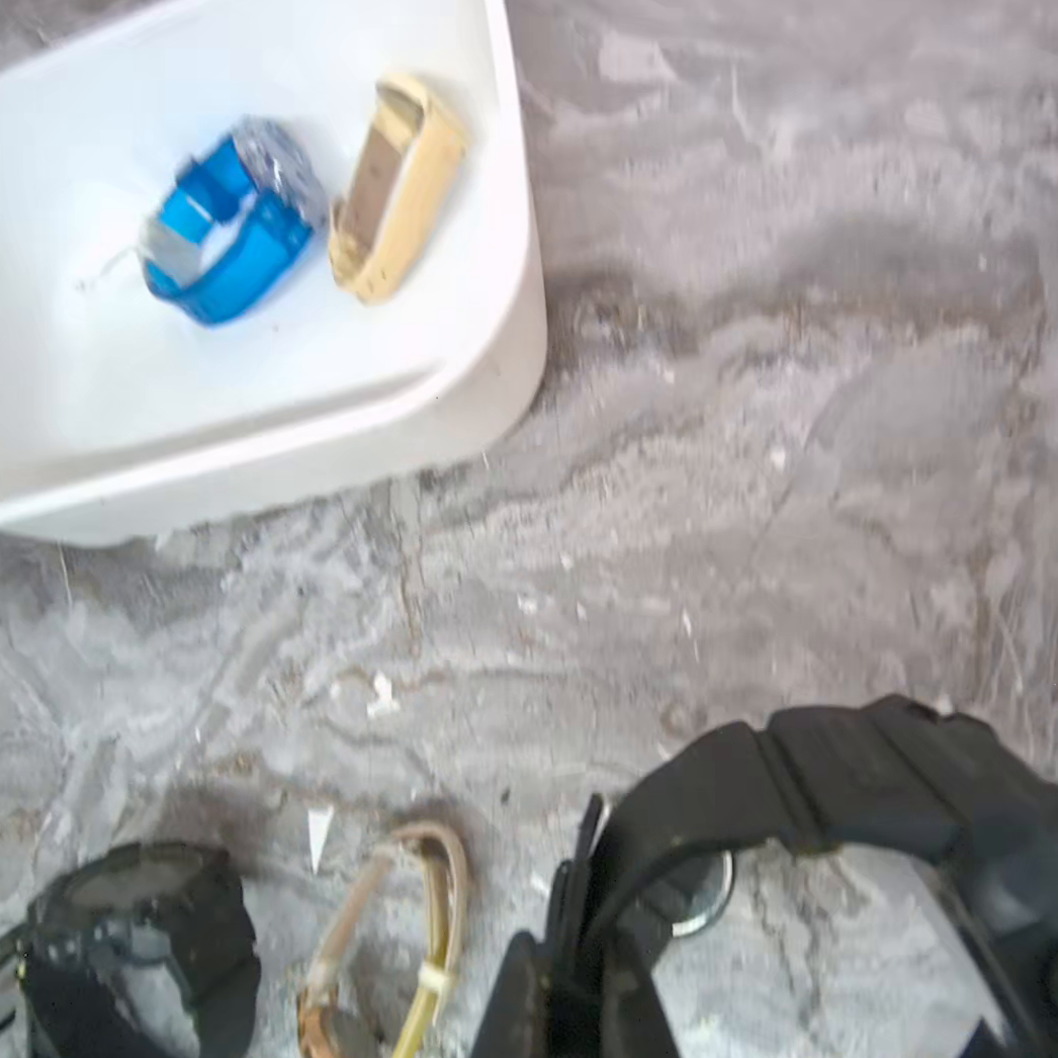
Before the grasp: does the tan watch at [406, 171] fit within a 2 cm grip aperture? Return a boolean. False
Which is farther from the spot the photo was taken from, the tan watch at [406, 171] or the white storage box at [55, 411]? white storage box
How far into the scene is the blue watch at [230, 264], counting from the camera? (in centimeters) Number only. 25.6
